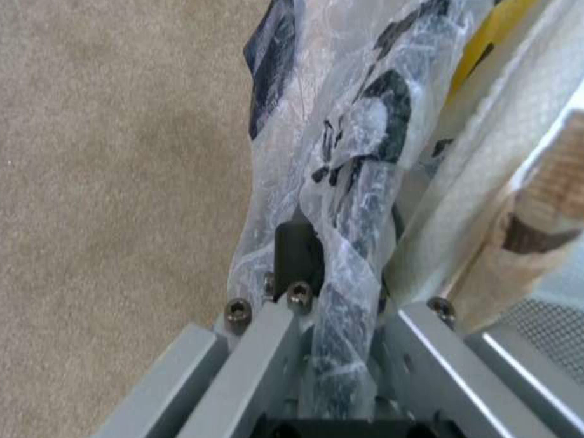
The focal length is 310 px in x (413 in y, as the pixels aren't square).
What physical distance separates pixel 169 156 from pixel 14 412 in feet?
0.845

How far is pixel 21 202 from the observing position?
1.160 ft

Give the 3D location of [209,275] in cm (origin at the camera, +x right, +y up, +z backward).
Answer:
(-9.7, -5.0, -36.4)

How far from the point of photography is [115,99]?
40.2 cm

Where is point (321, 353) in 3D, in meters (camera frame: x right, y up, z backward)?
(0.009, -0.031, -0.096)

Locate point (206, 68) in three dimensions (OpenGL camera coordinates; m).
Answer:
(-0.120, 0.158, -0.434)

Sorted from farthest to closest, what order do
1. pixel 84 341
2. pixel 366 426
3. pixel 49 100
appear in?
pixel 49 100 > pixel 84 341 > pixel 366 426

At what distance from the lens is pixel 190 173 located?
391 mm

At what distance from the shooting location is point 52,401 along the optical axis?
1.031ft

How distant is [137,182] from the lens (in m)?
0.380

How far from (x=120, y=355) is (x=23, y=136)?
0.239 m

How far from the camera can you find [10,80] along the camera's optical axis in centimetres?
38.3

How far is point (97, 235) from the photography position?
35.4cm

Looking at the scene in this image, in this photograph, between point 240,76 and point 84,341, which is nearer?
point 84,341

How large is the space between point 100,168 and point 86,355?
16.6cm

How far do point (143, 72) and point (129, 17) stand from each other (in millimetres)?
69

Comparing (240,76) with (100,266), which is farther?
(240,76)

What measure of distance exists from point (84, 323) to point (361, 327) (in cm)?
34.8

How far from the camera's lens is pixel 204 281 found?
362mm

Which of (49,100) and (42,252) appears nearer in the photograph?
(42,252)

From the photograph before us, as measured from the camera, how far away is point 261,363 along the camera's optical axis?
77mm

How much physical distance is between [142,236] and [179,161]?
83 millimetres

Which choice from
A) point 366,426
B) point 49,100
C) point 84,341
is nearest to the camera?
point 366,426
